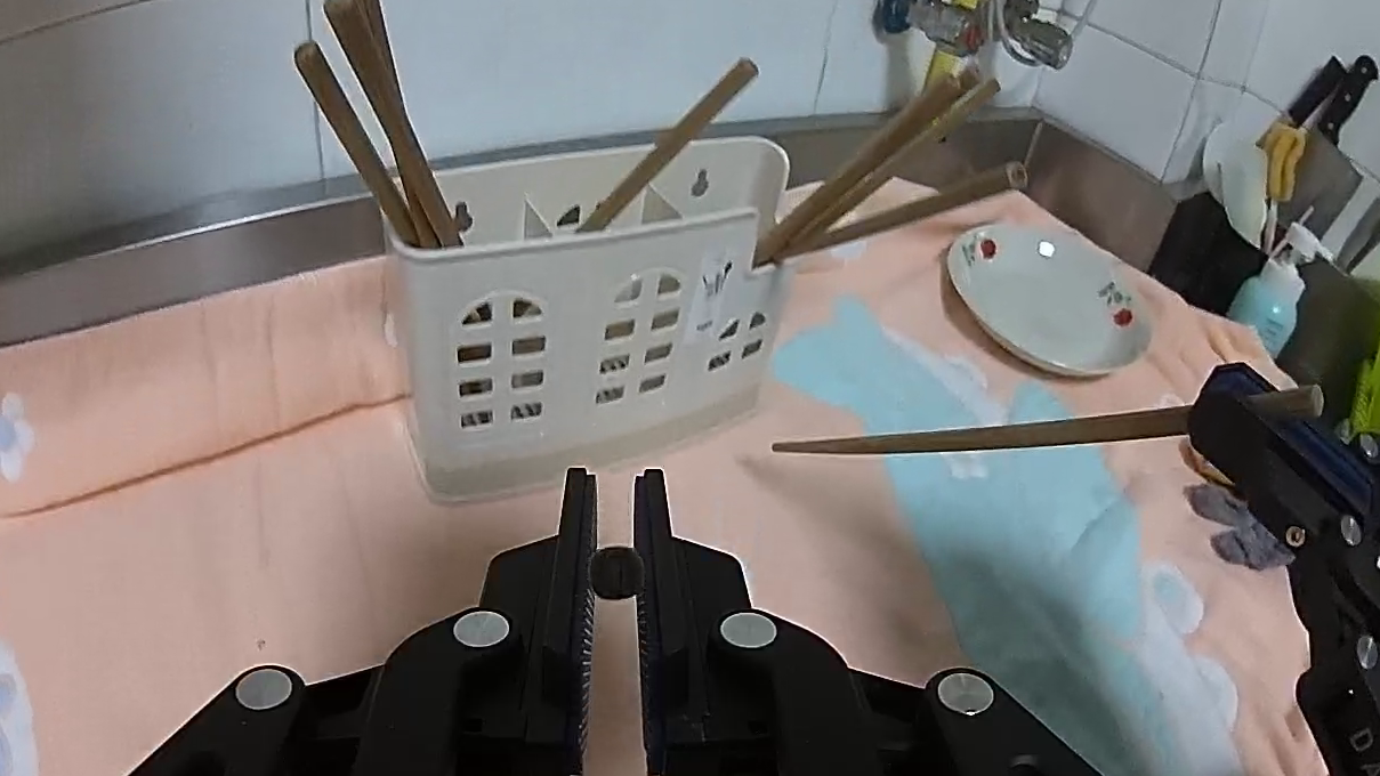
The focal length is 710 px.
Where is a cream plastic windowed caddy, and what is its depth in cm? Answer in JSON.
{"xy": [588, 353], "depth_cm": 29.9}
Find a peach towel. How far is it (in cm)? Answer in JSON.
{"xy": [211, 490], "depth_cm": 30.5}
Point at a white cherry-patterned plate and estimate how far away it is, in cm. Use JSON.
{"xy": [1050, 301], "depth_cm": 50.2}
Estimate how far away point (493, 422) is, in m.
0.304
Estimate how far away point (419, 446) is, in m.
0.323
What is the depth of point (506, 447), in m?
0.317
